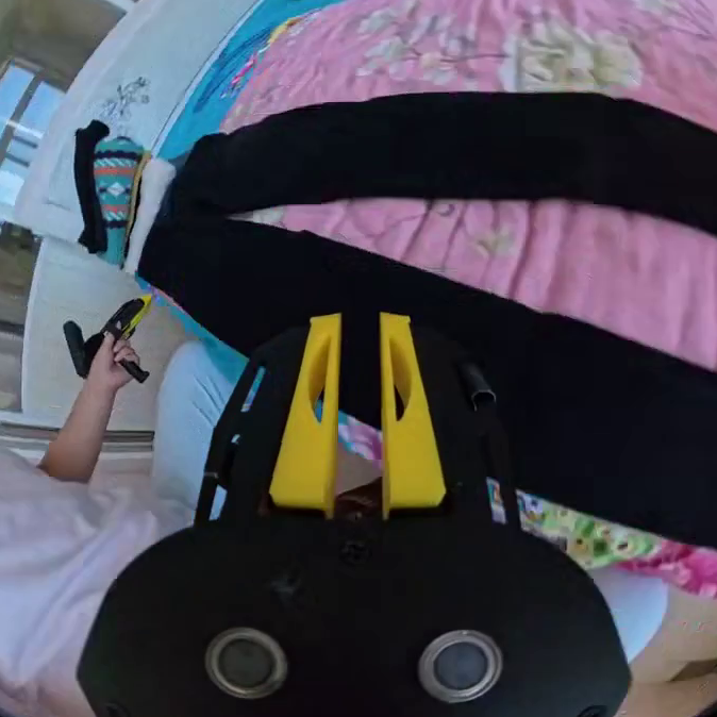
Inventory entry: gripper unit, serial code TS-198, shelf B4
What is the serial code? TS-198
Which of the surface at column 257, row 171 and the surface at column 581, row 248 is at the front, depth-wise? The surface at column 581, row 248.
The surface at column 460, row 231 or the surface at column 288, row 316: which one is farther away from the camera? The surface at column 288, row 316.
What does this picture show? A hand-held gripper with yellow jaws is over black pants laid on a pink floral cloth, with socks lined up nearby and a person holding a second gripper.
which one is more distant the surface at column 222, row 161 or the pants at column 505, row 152 The surface at column 222, row 161.
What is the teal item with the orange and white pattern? It looks like a patterned sock, folded or rolled up.
